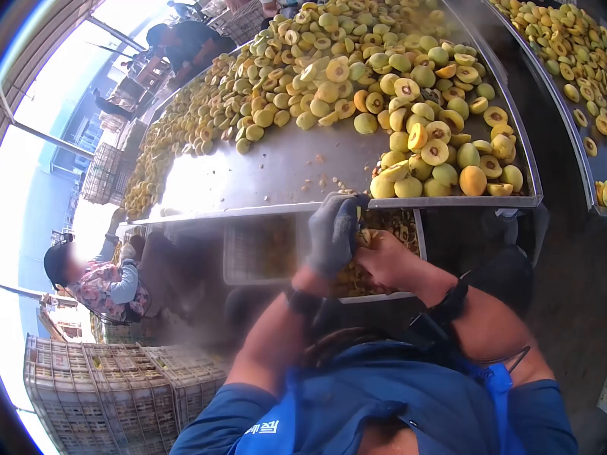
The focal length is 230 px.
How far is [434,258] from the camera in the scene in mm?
648

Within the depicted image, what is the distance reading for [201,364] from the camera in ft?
2.58

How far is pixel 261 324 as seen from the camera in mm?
363

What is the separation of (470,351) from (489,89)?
0.63 m

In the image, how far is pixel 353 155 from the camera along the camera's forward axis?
557 millimetres

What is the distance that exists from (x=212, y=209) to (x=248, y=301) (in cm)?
38.9

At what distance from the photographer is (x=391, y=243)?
0.33m

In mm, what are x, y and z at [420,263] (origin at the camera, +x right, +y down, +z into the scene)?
(167, 52, 302)

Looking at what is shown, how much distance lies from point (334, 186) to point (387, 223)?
0.28 m

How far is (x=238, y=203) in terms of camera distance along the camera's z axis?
28.05 inches

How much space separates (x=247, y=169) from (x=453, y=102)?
631 millimetres

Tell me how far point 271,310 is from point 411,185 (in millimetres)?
375

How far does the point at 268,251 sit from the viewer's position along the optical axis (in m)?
1.01

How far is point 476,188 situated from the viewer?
35.6cm

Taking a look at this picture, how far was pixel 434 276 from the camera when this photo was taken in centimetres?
28.5

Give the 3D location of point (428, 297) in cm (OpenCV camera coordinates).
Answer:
(17.9, 10.1, 29.1)

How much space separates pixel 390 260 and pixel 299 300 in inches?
6.09

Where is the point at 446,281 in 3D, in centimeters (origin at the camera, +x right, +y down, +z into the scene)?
(20.1, 7.7, 27.8)
